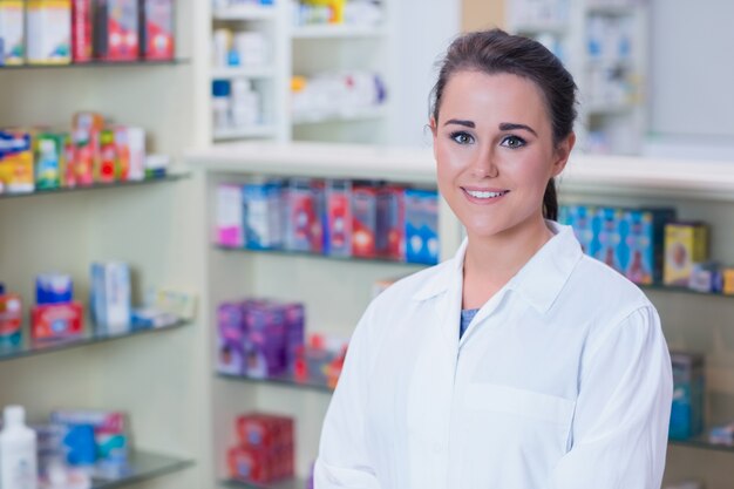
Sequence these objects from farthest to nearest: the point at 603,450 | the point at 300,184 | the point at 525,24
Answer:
the point at 525,24
the point at 300,184
the point at 603,450

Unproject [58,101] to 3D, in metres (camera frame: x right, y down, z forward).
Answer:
(-1.01, -0.47, 4.23)

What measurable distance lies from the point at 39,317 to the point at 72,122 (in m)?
0.69

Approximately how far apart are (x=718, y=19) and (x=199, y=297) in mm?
4990

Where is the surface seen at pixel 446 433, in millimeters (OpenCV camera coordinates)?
(121, 289, 1982)

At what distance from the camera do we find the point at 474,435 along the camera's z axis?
6.41 feet

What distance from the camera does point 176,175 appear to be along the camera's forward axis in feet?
13.7

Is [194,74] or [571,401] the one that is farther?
[194,74]

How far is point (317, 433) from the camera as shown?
13.9ft

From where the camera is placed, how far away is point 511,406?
1.93 metres

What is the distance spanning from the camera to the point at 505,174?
6.44 feet

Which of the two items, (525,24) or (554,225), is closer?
(554,225)

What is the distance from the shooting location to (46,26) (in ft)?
12.3

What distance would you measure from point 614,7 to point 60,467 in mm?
4826

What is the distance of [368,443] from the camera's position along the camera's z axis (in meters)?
2.15

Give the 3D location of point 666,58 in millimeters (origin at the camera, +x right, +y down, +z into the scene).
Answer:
(1920, -1195, 8305)

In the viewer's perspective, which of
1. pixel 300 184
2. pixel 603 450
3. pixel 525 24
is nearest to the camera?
pixel 603 450

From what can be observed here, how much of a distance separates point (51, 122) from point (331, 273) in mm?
1040

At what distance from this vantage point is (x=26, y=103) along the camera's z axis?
4.12 m

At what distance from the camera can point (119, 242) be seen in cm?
438

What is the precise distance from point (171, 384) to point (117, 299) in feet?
1.18

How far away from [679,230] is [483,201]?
1.44 m
